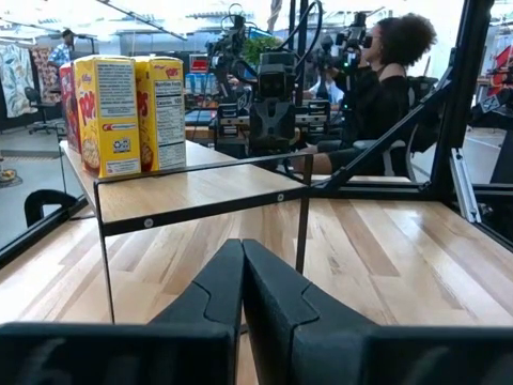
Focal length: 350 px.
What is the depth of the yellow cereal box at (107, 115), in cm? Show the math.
Actual span ≈ 11.6 cm
Edge pixels: (103, 56), (111, 175)
Apparent span = √((111 - 103)² + (175 - 56)²) = 119 px
Distance from the camera = focal length × actual span / apparent span = 350 × 11.6 / 119 = 34.1 cm
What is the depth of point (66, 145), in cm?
55.5
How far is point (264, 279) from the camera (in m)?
0.076
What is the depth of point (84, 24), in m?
4.248
